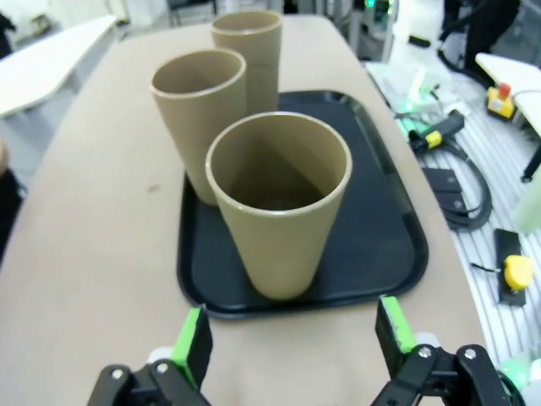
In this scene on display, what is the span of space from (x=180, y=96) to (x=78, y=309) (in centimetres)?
25.2

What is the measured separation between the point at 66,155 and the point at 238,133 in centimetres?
39.5

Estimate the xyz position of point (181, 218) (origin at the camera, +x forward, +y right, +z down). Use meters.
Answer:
(0.323, -0.096, 0.012)

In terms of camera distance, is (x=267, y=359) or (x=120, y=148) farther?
(x=120, y=148)

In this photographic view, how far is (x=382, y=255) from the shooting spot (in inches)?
12.18

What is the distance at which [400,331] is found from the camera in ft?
0.34

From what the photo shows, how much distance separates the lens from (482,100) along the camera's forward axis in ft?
2.36

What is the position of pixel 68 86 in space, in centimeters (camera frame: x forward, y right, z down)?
(75.6, -62.8, -37.6)

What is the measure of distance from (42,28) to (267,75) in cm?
431.5

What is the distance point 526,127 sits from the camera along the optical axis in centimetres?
66.4

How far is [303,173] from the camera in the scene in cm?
23.6

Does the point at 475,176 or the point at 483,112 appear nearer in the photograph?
the point at 475,176

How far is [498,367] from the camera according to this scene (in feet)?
1.09

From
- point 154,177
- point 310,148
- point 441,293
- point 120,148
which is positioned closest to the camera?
point 310,148

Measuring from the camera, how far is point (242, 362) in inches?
10.00

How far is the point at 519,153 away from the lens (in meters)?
0.60

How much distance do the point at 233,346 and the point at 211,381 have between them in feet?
0.13

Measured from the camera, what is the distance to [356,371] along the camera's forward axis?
24.4cm

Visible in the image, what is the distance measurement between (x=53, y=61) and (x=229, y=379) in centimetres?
104.0

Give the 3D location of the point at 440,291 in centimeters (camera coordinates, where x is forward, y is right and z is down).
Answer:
(28.1, 17.9, 8.8)

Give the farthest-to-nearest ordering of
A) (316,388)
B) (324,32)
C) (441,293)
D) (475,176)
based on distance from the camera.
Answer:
(324,32), (475,176), (441,293), (316,388)

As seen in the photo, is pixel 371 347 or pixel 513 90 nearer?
pixel 371 347

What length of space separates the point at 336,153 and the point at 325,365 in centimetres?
18.6
